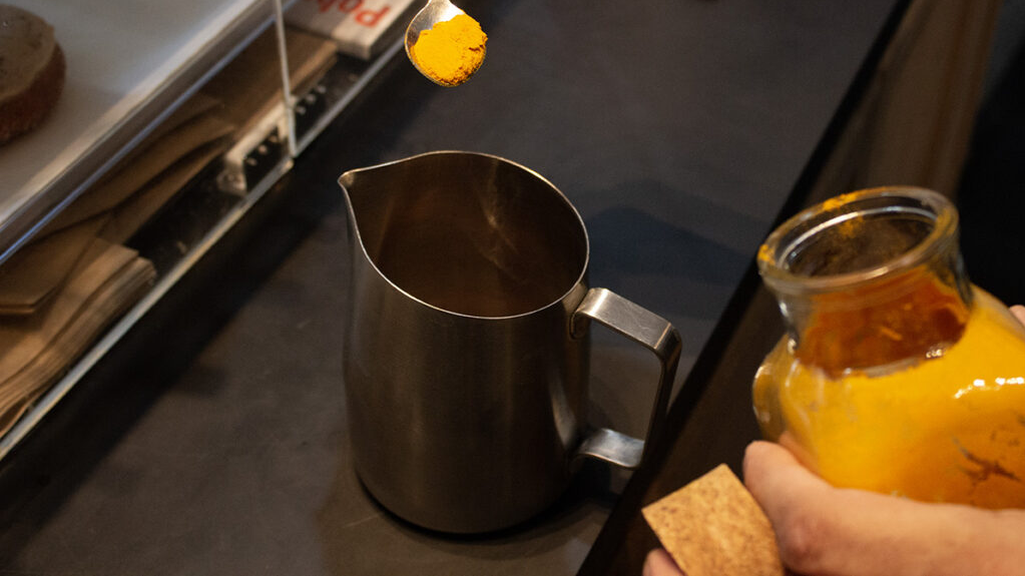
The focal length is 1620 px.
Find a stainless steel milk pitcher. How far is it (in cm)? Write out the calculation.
Location: (476, 340)
Endpoints: (447, 152), (501, 527)
Span in the image = √((501 - 447)² + (527 - 152)²) = 379 px
True span ≈ 13.0 cm
Depth = focal length · true span / span in the image = 1620 · 13.0 / 379 = 55.6 cm
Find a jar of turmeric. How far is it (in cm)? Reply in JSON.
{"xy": [907, 363], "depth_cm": 46.6}
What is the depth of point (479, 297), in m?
0.60
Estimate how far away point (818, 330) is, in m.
0.47
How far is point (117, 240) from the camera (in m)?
0.64
